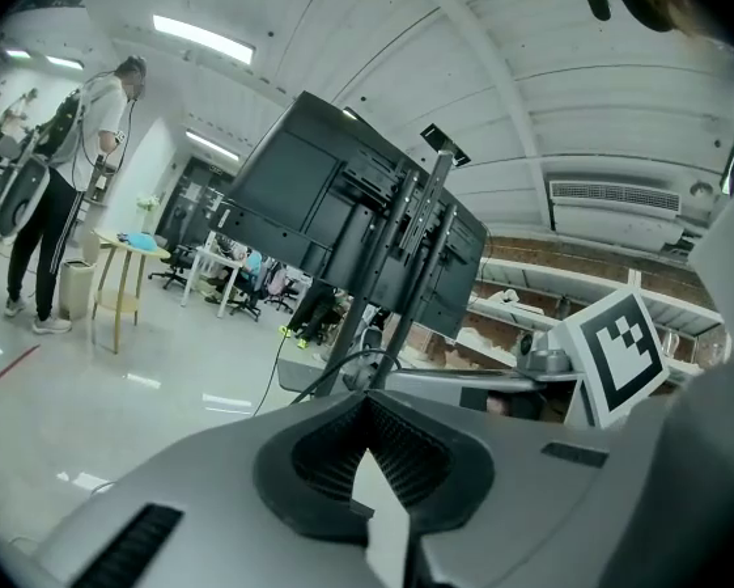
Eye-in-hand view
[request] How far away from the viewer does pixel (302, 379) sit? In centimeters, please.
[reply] 70.7
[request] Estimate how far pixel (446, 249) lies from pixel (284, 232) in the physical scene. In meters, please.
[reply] 0.659
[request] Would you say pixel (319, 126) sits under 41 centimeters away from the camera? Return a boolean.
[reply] false
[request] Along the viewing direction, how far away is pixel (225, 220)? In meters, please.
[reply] 0.525
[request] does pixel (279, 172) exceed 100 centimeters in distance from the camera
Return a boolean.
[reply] false
